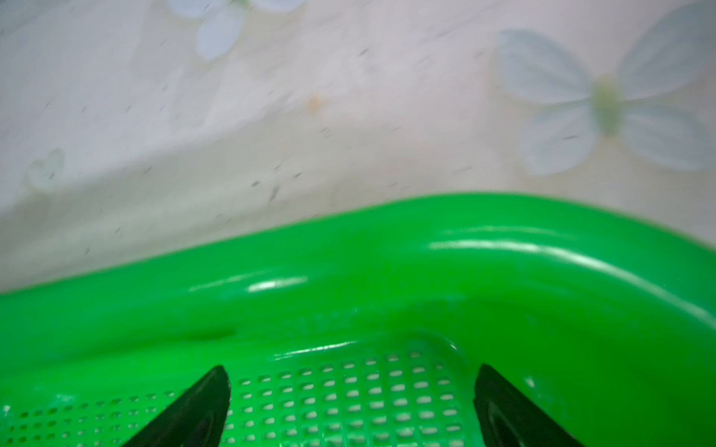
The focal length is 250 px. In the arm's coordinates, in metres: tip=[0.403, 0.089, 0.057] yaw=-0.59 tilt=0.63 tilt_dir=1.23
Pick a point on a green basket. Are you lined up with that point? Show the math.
Green basket: at (334, 346)
Going straight down, the gripper lands at: (362, 347)
Offset right in the picture: about -0.015 m
Offset up in the picture: about -0.001 m
Picture right, in the arm's axes = (cos(yaw), sin(yaw)) = (cos(-0.59), sin(-0.59)) = (0.831, -0.556)
Picture up, in the arm's axes = (-sin(yaw), cos(yaw)) = (0.556, 0.831)
Move = offset right * picture right + offset up * picture up = -0.015 * (0.831, -0.556) + (-0.001) * (0.556, 0.831) = (-0.013, 0.008) m
Goal = tip + move = (0.403, 0.089) + (-0.013, 0.008) = (0.390, 0.097) m
Distance to move = sqrt((-0.013)^2 + 0.008^2) = 0.015 m
Lined up (within 0.02 m)? 0.015 < 0.02, so yes
